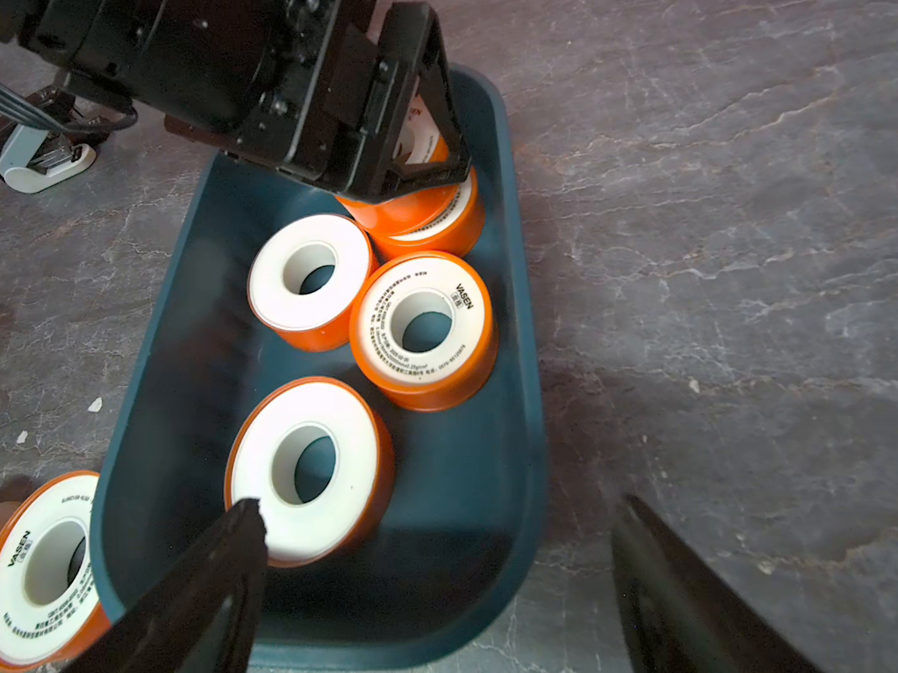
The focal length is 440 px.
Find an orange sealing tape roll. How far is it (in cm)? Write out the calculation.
Location: (432, 377)
Endpoints: (405, 255), (439, 409)
Size in pixels = sqrt((439 - 405)^2 + (409 - 255)^2) = 158 px
Physical size: about 7.3 cm
Depth = focal length * physical size / size in pixels = 440 * 7.3 / 158 = 20.3 cm
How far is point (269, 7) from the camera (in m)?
0.14
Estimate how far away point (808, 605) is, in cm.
15.3
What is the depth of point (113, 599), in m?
0.14
